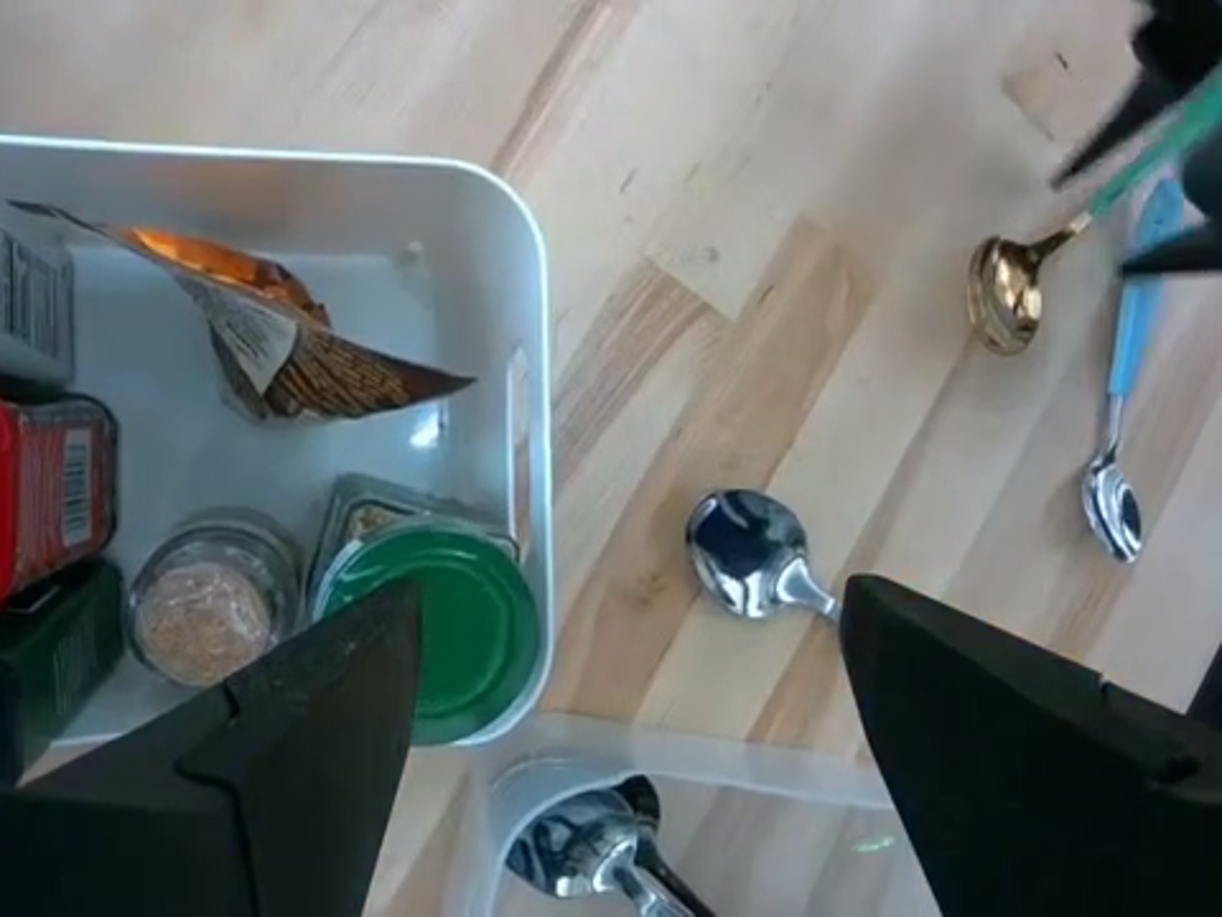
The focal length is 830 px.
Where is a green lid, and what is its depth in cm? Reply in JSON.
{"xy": [482, 622], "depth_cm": 16.4}
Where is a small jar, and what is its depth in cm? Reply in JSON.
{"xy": [215, 602], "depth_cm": 19.9}
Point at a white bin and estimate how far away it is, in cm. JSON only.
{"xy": [408, 238], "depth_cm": 24.4}
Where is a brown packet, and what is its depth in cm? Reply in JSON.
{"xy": [301, 370], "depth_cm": 18.8}
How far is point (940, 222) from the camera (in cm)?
31.6
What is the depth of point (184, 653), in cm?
19.9
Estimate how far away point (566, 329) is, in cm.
28.1
